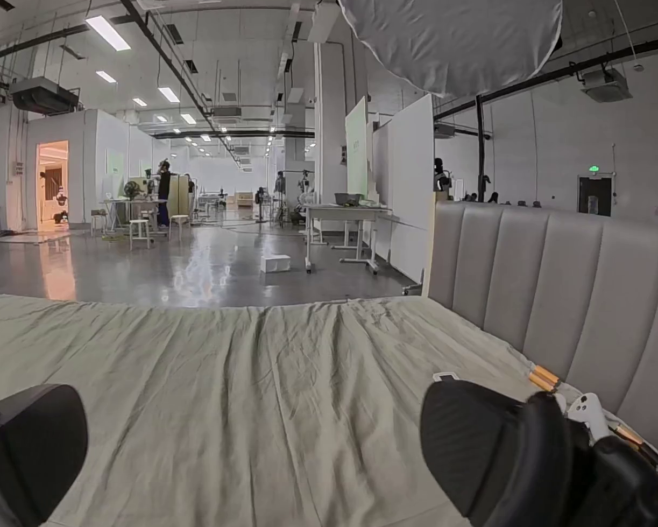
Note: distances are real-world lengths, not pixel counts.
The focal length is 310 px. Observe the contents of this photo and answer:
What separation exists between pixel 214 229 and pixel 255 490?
20.166ft

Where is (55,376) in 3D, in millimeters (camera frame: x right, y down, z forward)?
(-532, 249, 417)

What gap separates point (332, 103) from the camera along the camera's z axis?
5.525 meters

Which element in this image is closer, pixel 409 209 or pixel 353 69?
pixel 409 209

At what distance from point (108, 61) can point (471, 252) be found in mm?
7973

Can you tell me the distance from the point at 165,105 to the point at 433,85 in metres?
7.621

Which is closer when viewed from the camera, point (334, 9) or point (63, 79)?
point (334, 9)

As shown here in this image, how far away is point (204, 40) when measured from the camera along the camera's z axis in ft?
17.448

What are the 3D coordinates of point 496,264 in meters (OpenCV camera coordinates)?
(0.468, 0.010, 0.780)

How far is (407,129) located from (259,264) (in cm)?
228.2

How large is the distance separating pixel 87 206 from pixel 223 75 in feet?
15.594

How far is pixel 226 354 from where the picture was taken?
2.128 ft

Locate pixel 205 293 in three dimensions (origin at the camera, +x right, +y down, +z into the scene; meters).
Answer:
(-1.063, 0.275, 2.495)

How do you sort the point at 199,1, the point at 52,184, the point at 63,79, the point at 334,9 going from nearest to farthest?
the point at 199,1
the point at 334,9
the point at 63,79
the point at 52,184

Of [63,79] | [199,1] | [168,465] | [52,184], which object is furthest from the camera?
[52,184]

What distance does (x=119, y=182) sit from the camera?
5.906 meters

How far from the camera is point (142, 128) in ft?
20.101

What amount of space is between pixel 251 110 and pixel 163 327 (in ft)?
24.913

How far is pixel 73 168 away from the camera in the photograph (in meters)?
4.934

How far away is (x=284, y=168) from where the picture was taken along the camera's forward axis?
6788mm

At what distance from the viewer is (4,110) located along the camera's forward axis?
135.24 inches

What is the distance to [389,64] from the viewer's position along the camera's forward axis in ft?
3.473
